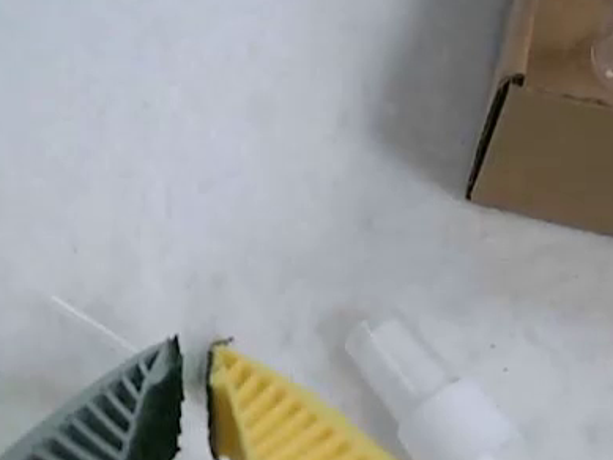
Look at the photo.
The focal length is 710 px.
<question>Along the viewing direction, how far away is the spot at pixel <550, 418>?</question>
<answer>about 189mm</answer>
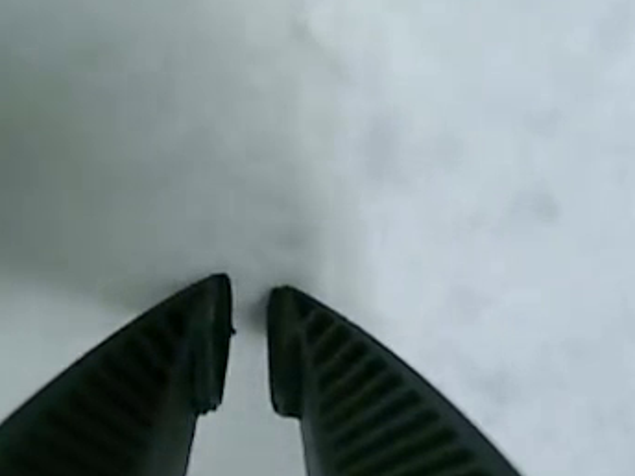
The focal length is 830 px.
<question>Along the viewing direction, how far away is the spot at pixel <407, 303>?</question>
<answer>about 149mm</answer>
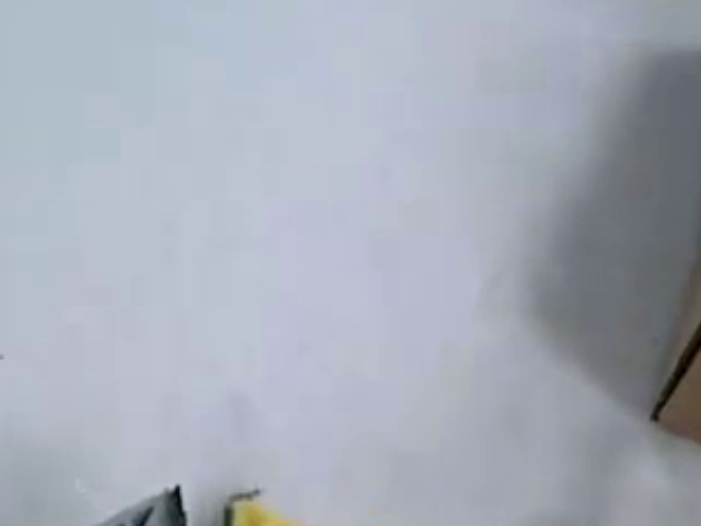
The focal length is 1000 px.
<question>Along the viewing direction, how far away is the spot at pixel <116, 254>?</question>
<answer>about 252mm</answer>
